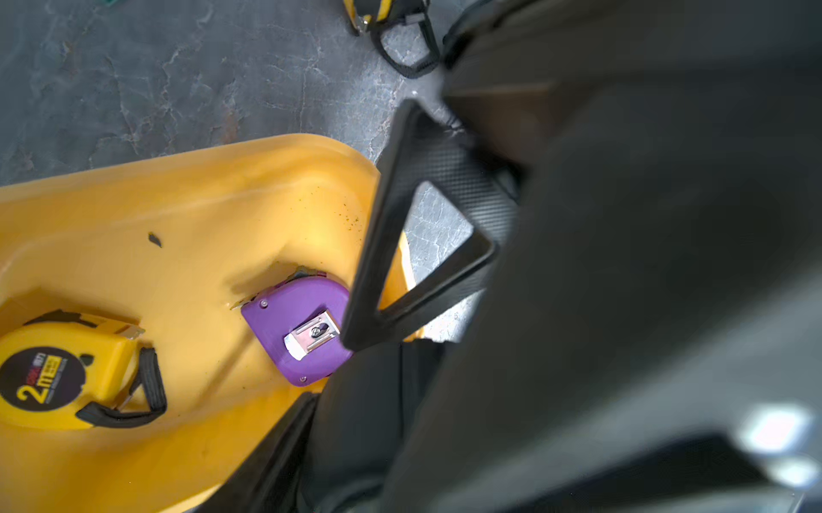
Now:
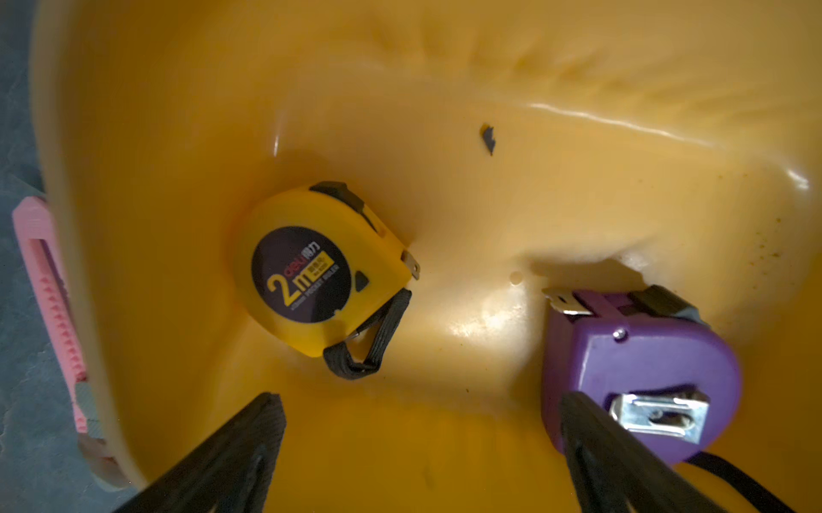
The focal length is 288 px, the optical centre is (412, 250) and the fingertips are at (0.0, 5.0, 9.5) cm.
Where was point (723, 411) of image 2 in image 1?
[341, 309]
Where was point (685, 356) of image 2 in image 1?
[308, 294]
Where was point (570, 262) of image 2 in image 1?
[253, 276]
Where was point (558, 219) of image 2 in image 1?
[228, 258]
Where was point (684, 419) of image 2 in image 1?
[330, 325]
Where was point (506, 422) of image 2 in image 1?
[275, 391]
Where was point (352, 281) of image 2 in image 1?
[81, 362]
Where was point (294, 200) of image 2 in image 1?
[13, 336]
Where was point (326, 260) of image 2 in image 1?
[55, 359]
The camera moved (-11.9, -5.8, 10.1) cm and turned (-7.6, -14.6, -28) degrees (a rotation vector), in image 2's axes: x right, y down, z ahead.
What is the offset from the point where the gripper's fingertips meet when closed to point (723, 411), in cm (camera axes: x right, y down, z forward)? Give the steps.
In image 1: (341, 309)
Lens distortion: small
Without the rotation = (341, 309) rotated by (7.6, 14.6, 28) degrees = (404, 249)
Disparity in x = 404 - 723 = -319 px
Pixels from centre = 404 - 412 = -8 px
Depth = (focal length · move right - pixels from centre · move ahead) / disparity = (288 · (-11.9) - (-8) · 10.1) / (-319) = (-3427.2 - (-80.8)) / (-319) = -3346.4 / (-319) = 10.5 cm
Right of the camera ≈ 11.4 cm
Down from the camera ≈ 5.5 cm
From the fingertips = (right, down, depth) - fingertips = (11.4, 5.5, 10.5) - (0.0, 5.0, 9.5) = (11.4, 0.5, 1.0) cm
Between the fingers? no
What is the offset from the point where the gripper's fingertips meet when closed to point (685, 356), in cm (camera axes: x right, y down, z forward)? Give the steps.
In image 1: (308, 294)
Lens distortion: small
Without the rotation = (308, 294) rotated by (7.6, 14.6, 28) degrees = (384, 222)
Disparity in x = 384 - 685 = -301 px
Pixels from centre = 384 - 412 = -28 px
Depth = (focal length · move right - pixels from centre · move ahead) / disparity = (288 · (-11.9) - (-28) · 10.1) / (-301) = (-3427.2 - (-282.8)) / (-301) = -3144.4 / (-301) = 10.4 cm
Right of the camera ≈ 9.9 cm
Down from the camera ≈ 3.6 cm
From the fingertips = (right, down, depth) - fingertips = (9.9, 3.6, 10.4) - (0.0, 5.0, 9.5) = (9.9, -1.4, 0.9) cm
Between the fingers? no
